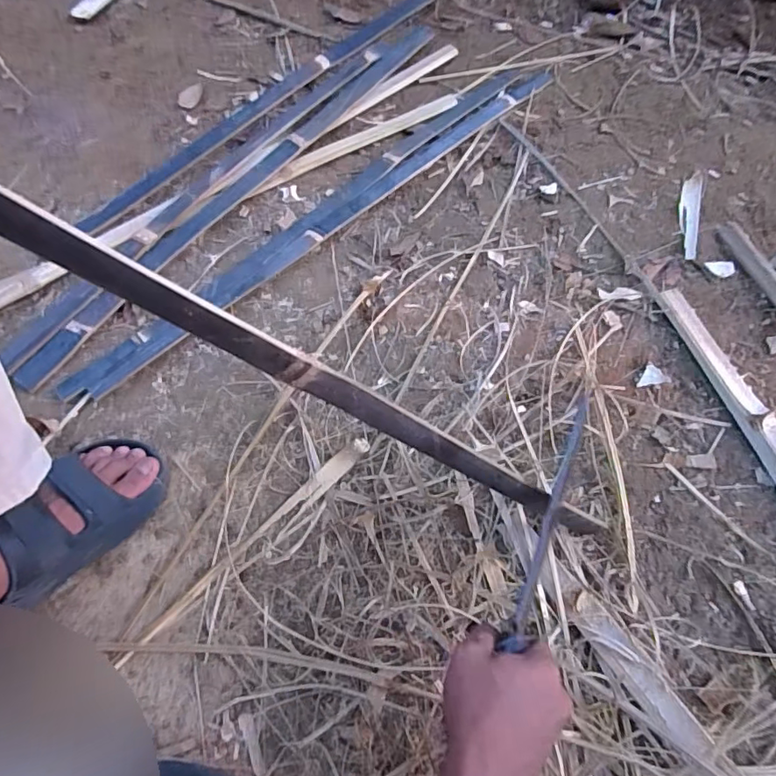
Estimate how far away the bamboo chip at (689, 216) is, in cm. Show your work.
Edge pixels: (695, 173), (687, 261)
Actual span ~ 13.0 cm
Span in the image = sqrt((695 - 687)**2 + (261 - 173)**2) = 88 px
Focal length ~ 520 px
Depth = focal length * actual span / span in the image = 520 * 13.0 / 88 = 76.8 cm
